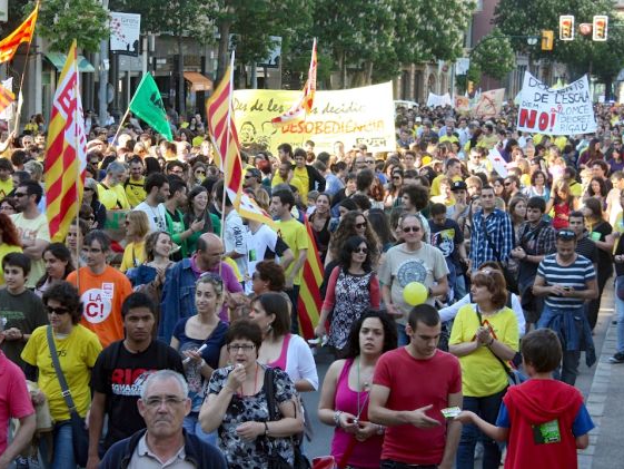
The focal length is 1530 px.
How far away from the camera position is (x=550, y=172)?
2189cm

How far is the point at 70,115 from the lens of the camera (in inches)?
438

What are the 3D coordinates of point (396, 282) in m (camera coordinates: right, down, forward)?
(0.63, 0.36, 11.37)

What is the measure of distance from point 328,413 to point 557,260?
4771 millimetres

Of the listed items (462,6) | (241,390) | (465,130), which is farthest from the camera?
(462,6)

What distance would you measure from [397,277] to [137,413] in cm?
413

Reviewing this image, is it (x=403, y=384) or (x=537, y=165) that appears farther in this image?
(x=537, y=165)

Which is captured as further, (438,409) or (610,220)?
(610,220)

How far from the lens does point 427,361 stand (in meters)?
7.29

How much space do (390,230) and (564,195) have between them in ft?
14.0

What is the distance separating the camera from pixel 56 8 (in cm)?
3495

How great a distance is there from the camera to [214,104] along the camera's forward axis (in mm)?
13711

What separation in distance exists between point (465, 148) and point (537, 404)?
22.5 m

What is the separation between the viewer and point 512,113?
61085 mm

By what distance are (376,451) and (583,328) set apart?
14.4ft

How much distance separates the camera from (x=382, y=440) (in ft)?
24.3

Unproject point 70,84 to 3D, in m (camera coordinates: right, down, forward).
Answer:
(-1.82, -1.13, 11.45)

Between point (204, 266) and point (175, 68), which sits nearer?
point (204, 266)

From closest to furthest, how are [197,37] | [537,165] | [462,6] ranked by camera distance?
[537,165]
[197,37]
[462,6]

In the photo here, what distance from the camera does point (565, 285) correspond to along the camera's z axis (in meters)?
11.5

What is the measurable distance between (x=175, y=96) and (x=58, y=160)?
45.0m

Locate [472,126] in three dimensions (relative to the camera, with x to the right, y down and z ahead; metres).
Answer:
(3.85, -2.59, 36.78)

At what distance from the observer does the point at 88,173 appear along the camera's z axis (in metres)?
16.6
